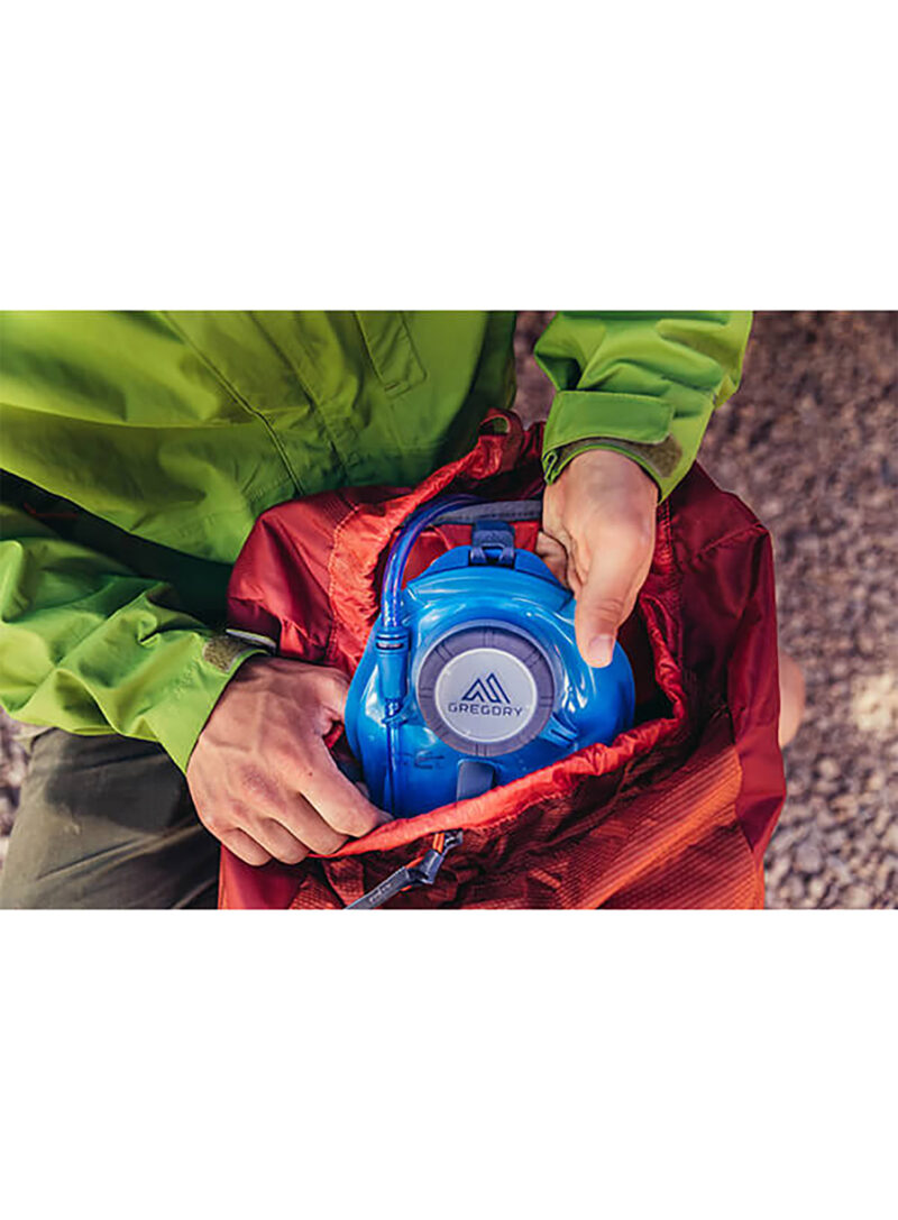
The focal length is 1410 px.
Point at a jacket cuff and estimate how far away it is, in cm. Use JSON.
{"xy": [614, 433], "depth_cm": 95.6}
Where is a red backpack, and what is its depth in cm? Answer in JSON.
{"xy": [586, 798], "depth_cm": 99.2}
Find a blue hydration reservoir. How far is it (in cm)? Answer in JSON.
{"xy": [475, 668], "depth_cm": 93.9}
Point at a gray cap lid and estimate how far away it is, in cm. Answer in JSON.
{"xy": [486, 689], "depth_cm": 94.2}
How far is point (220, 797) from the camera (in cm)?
103.0
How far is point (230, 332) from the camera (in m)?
0.96
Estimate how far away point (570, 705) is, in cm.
95.6
